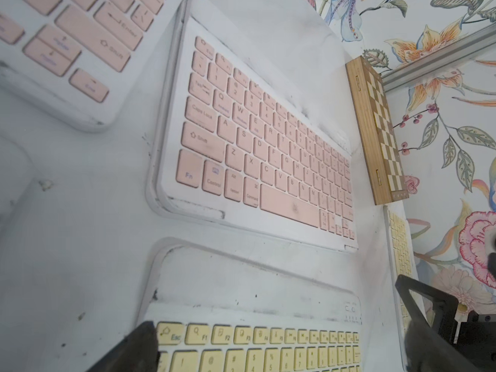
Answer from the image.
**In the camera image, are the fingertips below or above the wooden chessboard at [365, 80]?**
below

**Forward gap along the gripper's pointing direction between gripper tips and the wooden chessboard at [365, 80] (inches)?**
15.8 inches

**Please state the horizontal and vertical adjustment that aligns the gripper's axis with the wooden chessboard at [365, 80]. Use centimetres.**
13.9 centimetres to the right; 5.5 centimetres up

